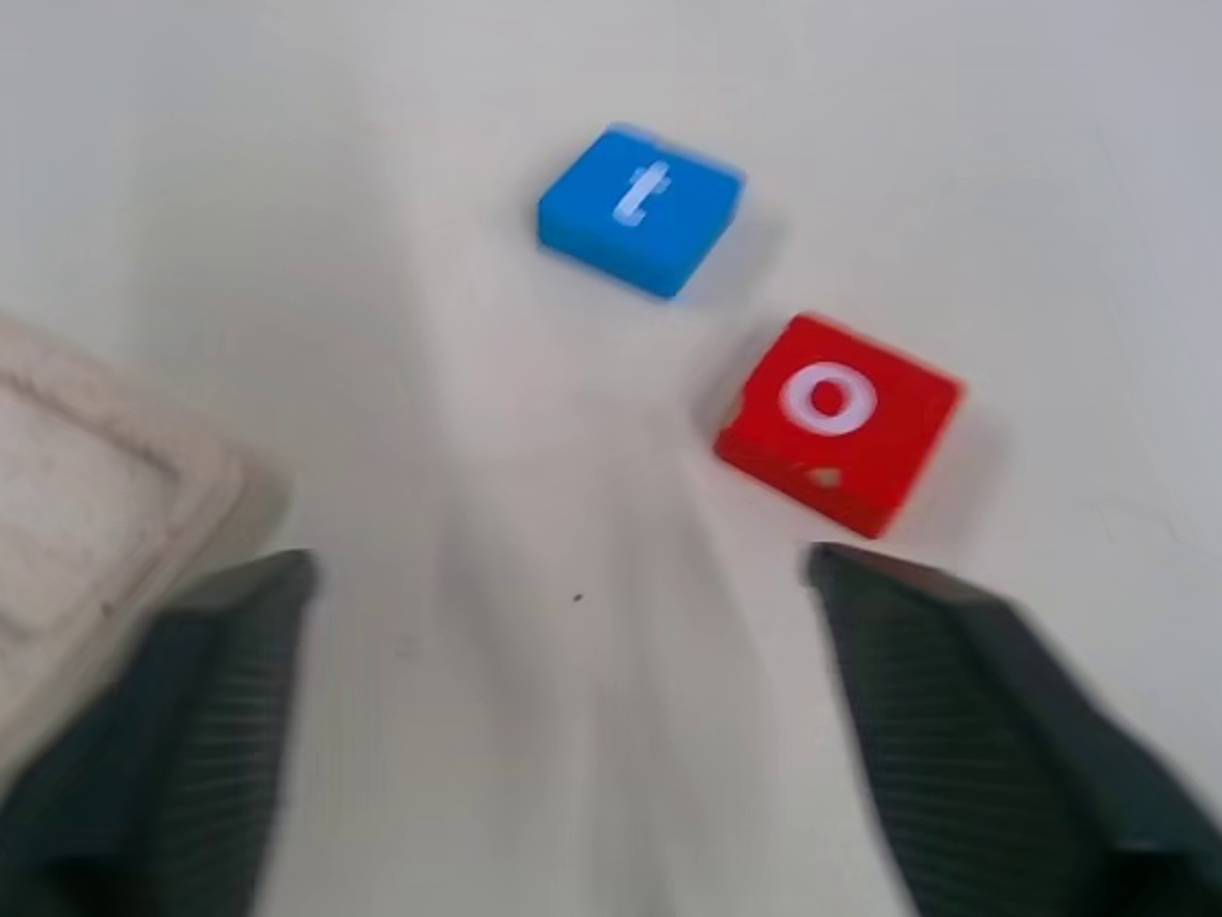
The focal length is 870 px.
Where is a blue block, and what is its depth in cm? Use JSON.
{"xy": [639, 209], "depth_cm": 16.7}
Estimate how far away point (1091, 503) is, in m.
0.144
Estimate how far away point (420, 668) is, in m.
0.131
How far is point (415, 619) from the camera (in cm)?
13.5
